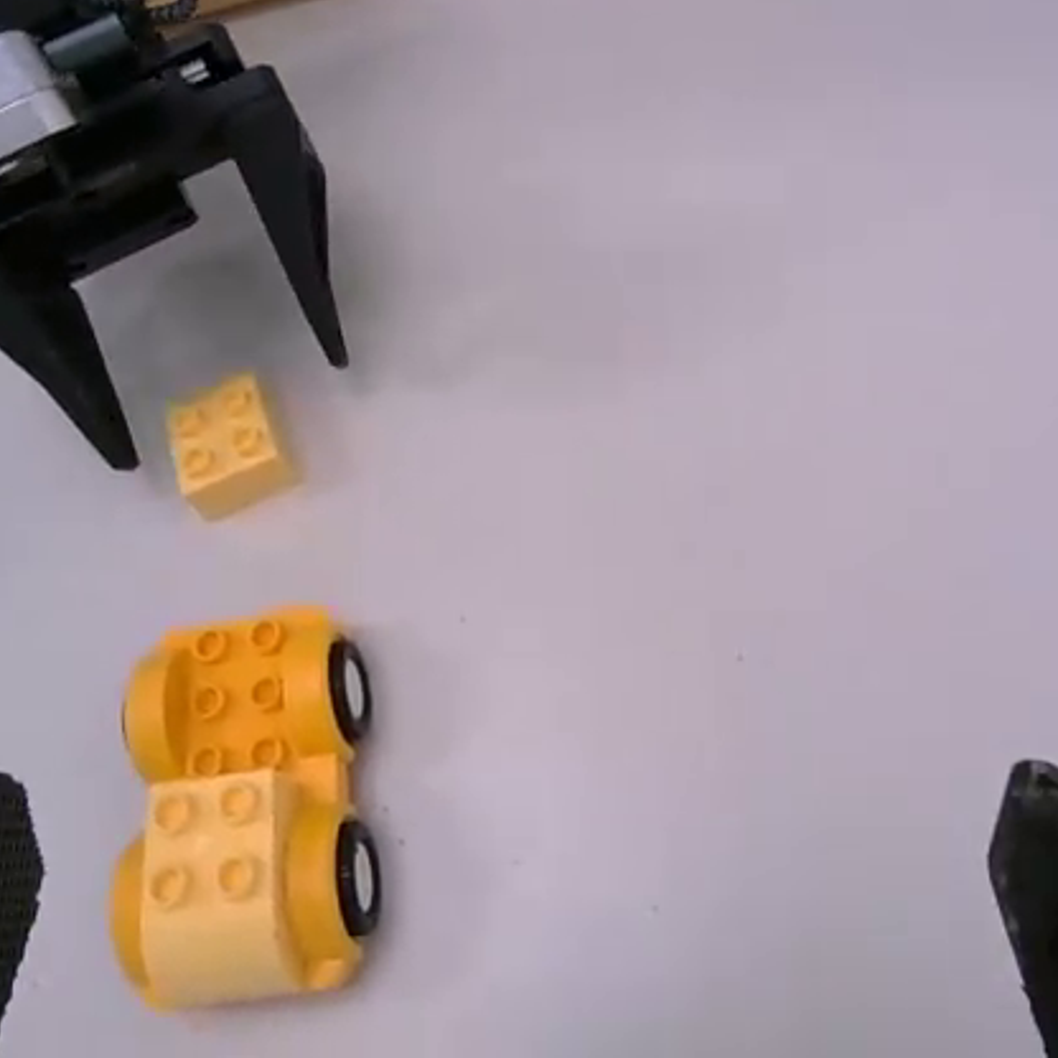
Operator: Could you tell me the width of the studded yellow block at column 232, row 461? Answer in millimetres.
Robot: My estimate is 32 millimetres.
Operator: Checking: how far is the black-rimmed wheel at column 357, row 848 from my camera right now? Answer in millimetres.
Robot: Around 243 millimetres.
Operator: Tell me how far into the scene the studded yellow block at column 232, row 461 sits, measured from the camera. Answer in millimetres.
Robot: That's 306 millimetres.
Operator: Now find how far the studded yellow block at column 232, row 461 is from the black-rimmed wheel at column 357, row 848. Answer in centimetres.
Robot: Straight line: 12.3 centimetres.
